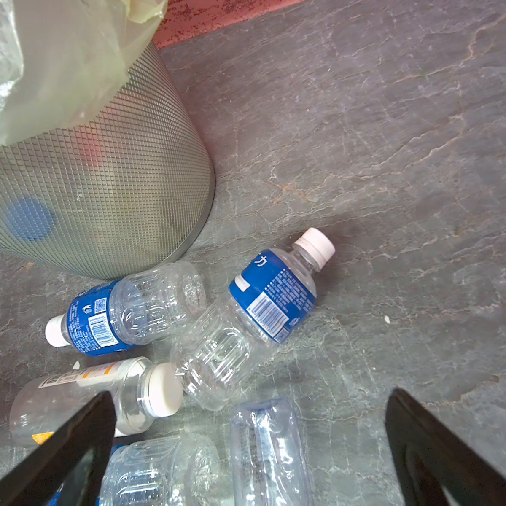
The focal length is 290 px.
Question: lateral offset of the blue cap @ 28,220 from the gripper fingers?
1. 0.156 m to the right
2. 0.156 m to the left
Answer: 2

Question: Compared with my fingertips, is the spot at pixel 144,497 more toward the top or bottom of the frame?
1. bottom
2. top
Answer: 1

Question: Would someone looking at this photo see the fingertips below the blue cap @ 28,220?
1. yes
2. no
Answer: 1

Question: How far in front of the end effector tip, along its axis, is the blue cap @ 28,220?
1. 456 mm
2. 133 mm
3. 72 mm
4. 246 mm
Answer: 2

